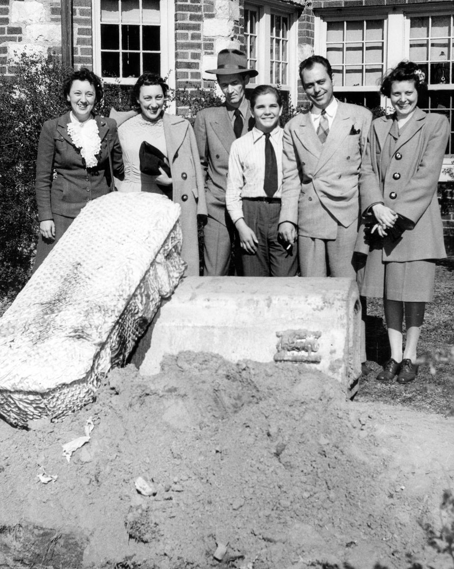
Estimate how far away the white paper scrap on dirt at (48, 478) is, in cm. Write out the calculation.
Edge pixels: (37, 475), (56, 481)
Real size ≈ 8.7 cm
Size in the image = sqrt((56 - 37)^2 + (481 - 475)^2) = 20 px
Focal length ≈ 740 px
Depth = focal length * real size / size in the image = 740 * 8.7 / 20 = 321.9 cm
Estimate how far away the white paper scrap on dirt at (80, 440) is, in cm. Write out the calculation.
Edge pixels: (94, 423), (63, 456)
Real size ≈ 20.2 cm
Size in the image = sqrt((94 - 63)^2 + (456 - 423)^2) = 45 px
Depth = focal length * real size / size in the image = 740 * 20.2 / 45 = 332.2 cm
